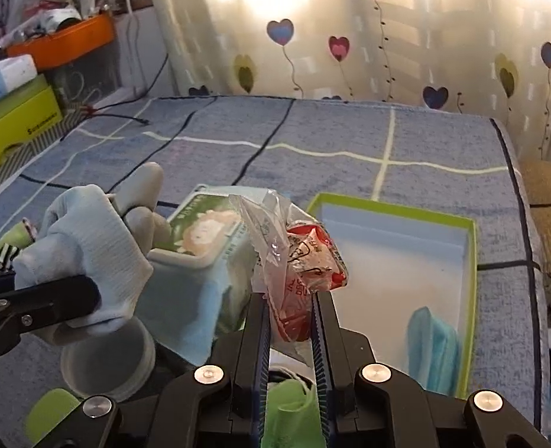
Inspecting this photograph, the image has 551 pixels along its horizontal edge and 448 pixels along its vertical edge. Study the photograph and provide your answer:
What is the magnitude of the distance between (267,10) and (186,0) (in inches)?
6.69

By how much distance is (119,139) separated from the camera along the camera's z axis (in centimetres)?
57.9

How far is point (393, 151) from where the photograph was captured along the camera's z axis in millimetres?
449

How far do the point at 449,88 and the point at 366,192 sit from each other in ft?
1.07

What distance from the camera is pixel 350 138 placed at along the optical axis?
0.48 meters

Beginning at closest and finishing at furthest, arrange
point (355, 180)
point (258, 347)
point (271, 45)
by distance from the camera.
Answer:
point (258, 347)
point (355, 180)
point (271, 45)

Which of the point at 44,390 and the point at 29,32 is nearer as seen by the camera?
the point at 44,390

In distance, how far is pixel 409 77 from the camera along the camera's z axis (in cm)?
57.3

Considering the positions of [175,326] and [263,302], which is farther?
[175,326]

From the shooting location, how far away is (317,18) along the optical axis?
1.799 ft

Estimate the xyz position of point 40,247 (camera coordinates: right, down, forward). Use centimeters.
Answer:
(-10.4, 1.1, 13.7)

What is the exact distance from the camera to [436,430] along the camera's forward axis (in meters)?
0.06

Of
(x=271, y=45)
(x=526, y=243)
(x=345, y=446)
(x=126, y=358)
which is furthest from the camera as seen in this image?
(x=271, y=45)

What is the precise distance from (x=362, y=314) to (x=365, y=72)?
49.8 cm

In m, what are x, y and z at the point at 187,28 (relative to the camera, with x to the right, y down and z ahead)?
(-0.171, -0.371, 0.610)

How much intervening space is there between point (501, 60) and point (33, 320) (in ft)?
2.23

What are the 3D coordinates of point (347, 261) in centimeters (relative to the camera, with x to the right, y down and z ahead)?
(6.4, 3.4, 31.9)

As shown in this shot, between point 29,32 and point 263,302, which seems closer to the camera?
point 263,302

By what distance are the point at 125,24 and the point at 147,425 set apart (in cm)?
91.7

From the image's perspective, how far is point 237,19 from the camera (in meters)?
0.58

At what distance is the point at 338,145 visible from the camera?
1.539 feet

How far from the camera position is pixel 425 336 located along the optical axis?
0.742 ft

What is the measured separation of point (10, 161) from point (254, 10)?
54.4 centimetres
